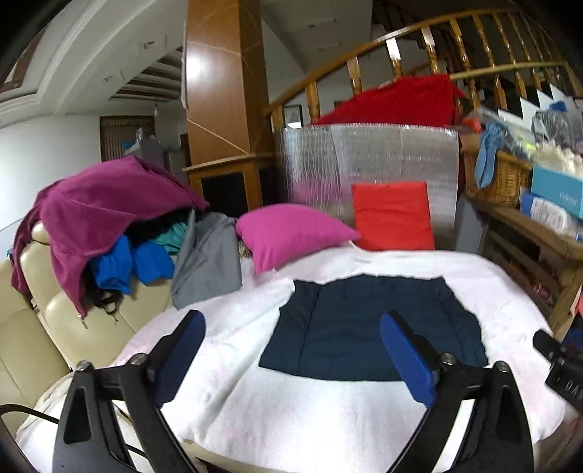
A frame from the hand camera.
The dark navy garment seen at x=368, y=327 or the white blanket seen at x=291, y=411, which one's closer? white blanket
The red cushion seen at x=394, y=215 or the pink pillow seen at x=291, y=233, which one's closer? pink pillow
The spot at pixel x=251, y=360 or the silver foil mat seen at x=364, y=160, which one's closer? spot at pixel x=251, y=360
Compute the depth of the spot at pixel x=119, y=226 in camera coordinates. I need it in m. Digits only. 0.503
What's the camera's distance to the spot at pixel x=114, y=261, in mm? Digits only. 466
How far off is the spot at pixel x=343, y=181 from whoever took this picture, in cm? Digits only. 113.9
